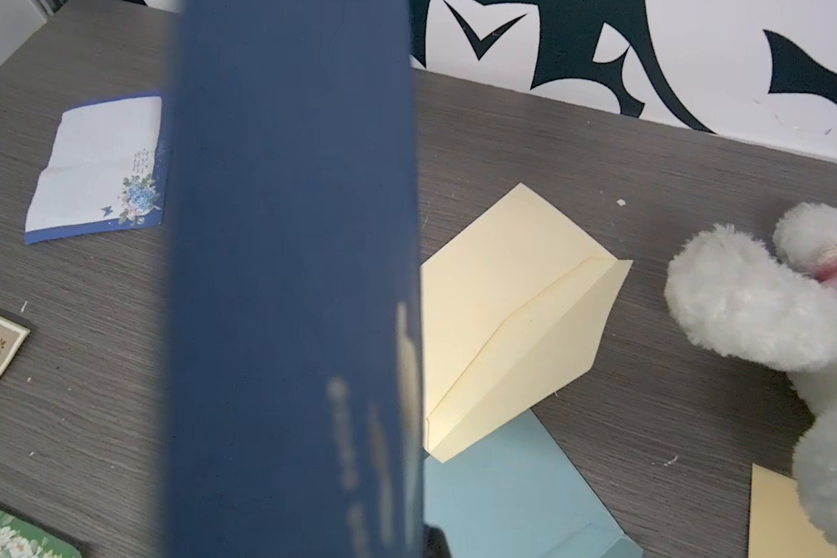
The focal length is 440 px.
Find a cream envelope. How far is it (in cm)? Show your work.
Pixel: (522, 282)
Opposite edges: (440, 250), (556, 389)
Size in the image = √((556 - 440)² + (389 - 250)²) = 181 px
Actual size ≈ 14.7 cm
Distance = focal length · actual size / size in the image = 440 · 14.7 / 181 = 35.7 cm
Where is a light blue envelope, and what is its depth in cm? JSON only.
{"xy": [544, 555], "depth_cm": 28.1}
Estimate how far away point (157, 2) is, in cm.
55.6
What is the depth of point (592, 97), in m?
0.477
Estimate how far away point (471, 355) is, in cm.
33.9
